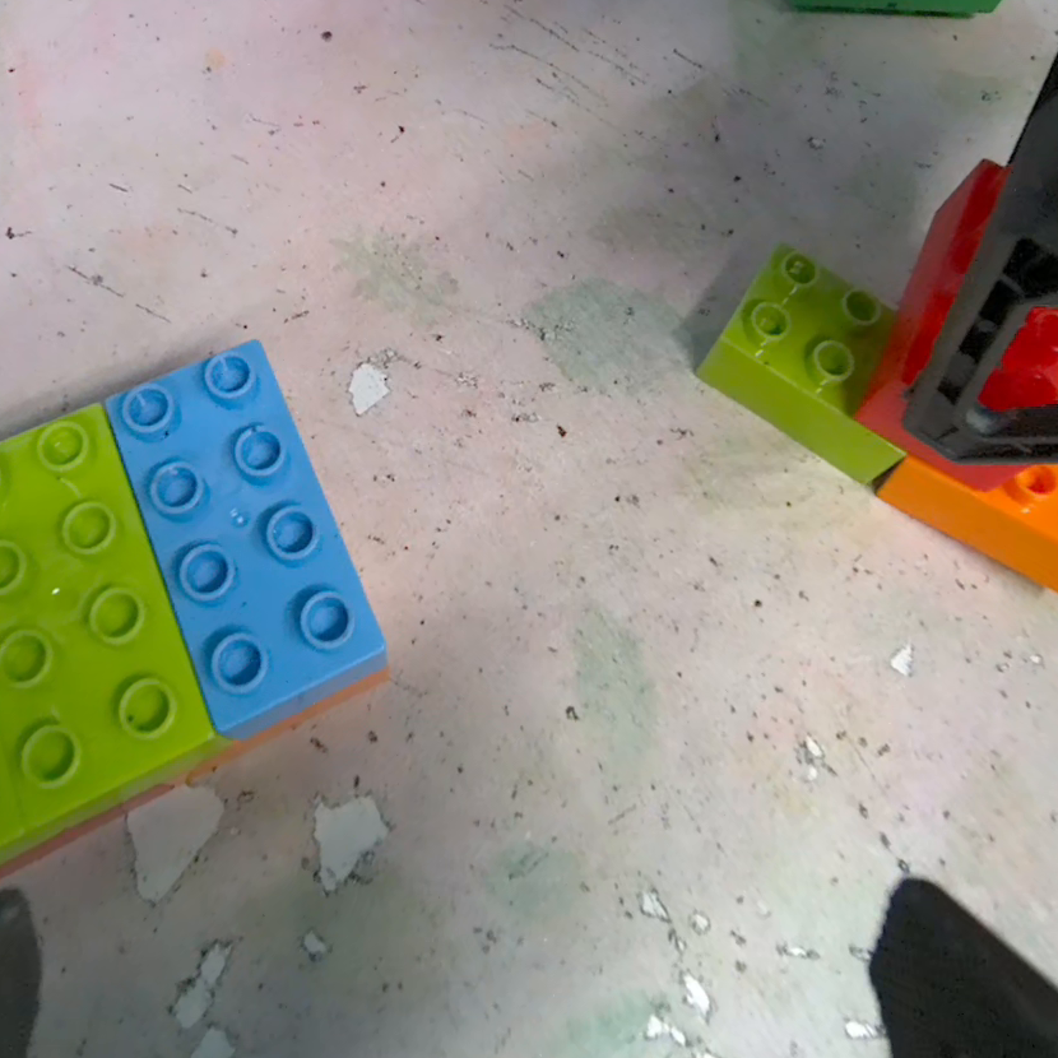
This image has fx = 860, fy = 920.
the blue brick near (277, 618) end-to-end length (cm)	6.4
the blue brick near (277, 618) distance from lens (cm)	15.0
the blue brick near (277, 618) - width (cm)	3.1
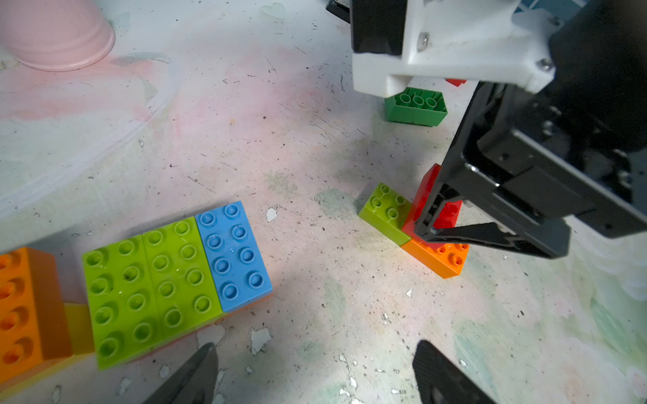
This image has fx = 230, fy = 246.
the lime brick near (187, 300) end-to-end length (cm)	6.4
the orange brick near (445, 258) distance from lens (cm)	18.9
